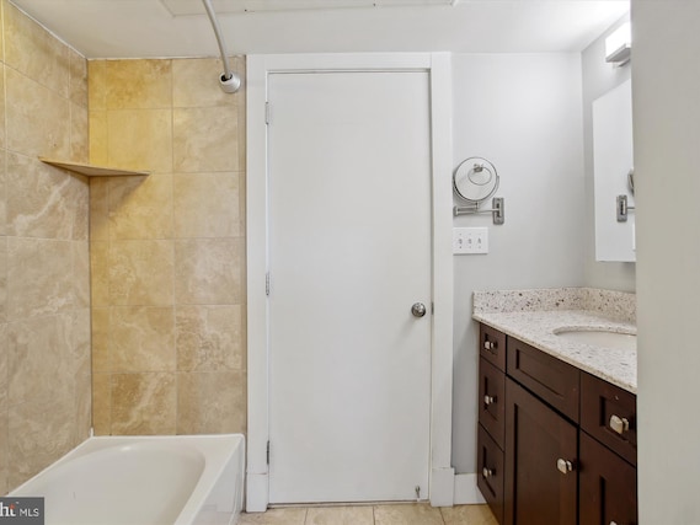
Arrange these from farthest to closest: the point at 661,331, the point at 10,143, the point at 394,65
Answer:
the point at 394,65 → the point at 10,143 → the point at 661,331

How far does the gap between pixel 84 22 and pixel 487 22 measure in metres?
1.64

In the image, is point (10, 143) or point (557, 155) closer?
point (10, 143)

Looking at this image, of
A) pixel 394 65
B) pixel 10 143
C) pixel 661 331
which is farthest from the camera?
pixel 394 65

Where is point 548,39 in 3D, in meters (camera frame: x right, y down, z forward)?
(0.89, -1.01, 1.50)

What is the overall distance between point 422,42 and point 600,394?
151 cm

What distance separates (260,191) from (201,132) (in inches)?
15.6

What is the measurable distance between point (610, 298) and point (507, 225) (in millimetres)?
526

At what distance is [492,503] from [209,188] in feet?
6.15

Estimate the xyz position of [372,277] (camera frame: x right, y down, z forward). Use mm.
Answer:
(104, 70, 1578)

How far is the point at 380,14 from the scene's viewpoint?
133 centimetres

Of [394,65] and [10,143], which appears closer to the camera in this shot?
[10,143]

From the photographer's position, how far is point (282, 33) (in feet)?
4.72

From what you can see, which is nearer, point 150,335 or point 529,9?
point 529,9

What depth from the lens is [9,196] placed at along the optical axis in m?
1.21

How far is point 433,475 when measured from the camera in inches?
61.4

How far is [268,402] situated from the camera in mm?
1579

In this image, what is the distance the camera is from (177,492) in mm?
1450

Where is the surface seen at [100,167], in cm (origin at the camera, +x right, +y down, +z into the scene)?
(-104, -39, 140)

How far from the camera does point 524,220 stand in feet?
5.29

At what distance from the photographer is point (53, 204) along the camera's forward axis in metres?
1.39

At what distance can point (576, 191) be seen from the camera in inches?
63.4

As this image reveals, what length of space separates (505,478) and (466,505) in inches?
15.1
